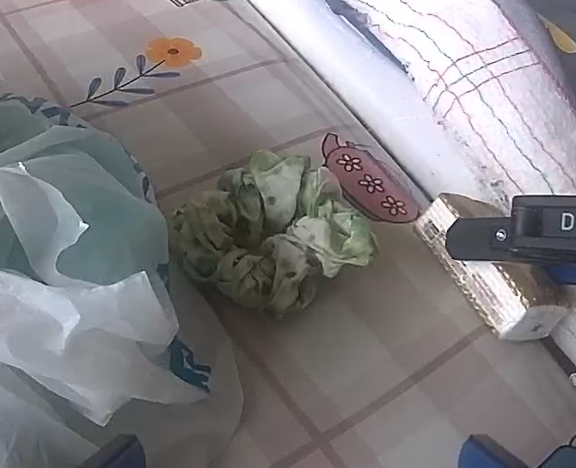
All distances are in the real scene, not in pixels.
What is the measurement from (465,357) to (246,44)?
0.254 meters

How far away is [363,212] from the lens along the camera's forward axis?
1.062 ft

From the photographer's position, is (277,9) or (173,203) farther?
(277,9)

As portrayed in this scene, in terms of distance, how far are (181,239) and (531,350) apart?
16.9 cm

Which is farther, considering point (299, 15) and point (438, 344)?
point (299, 15)

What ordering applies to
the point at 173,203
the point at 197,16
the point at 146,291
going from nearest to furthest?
1. the point at 146,291
2. the point at 173,203
3. the point at 197,16

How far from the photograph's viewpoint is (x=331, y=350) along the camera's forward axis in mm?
263

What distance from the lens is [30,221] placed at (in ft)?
0.584

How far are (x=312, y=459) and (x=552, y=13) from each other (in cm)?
45.9

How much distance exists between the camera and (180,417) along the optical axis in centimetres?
21.4

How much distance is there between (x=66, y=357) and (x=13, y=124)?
9.5cm

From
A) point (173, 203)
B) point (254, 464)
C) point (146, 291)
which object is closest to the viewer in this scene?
point (146, 291)

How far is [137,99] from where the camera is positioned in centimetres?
36.0

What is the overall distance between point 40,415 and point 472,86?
0.298 meters

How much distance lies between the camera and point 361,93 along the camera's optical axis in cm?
39.6

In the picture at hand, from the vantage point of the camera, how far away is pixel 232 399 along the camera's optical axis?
239mm

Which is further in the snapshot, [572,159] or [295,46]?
[295,46]

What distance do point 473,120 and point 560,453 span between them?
7.53 inches

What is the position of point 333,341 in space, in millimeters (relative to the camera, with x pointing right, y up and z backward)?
(19, -45, -266)

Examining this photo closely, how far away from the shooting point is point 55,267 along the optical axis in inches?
6.99

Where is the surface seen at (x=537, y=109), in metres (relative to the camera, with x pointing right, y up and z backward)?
(0.143, 0.074, -0.347)

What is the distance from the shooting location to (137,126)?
34.5 centimetres

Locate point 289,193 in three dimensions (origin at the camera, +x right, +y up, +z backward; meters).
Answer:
(0.001, 0.018, -0.288)
